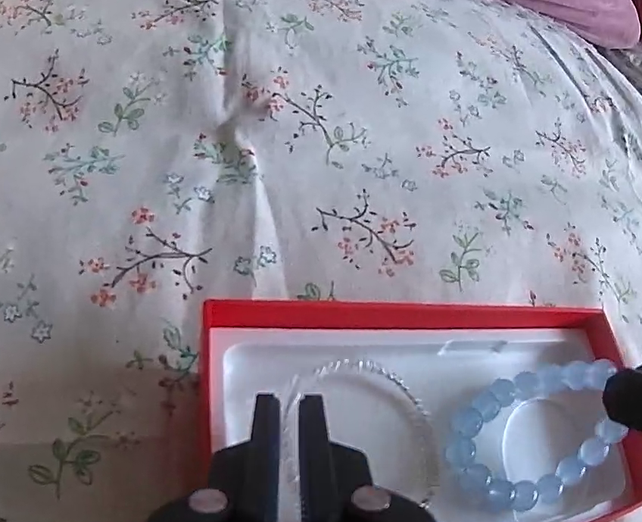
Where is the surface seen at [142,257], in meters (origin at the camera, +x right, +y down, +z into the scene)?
(-0.080, -0.002, 0.199)

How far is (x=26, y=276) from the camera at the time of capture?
0.592 ft

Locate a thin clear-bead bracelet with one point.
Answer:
[417,421]

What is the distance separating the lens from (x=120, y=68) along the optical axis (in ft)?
0.832

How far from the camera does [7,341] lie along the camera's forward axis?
163 mm

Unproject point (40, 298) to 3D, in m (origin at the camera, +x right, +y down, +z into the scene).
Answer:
(-0.122, 0.015, 0.177)

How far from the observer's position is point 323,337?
162 mm

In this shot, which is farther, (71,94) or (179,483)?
(71,94)

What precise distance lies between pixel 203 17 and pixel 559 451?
1.057 feet

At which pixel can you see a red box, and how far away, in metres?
[383,312], 0.162 metres

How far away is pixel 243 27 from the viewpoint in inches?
11.02

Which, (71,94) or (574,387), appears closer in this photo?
(574,387)

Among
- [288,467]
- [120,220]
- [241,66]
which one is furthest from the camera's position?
[241,66]

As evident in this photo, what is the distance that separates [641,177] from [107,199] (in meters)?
0.440

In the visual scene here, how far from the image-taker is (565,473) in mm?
152

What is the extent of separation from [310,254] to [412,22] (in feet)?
0.769

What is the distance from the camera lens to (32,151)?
224mm

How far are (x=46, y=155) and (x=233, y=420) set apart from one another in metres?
0.189

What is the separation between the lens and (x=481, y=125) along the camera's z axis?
32.3cm
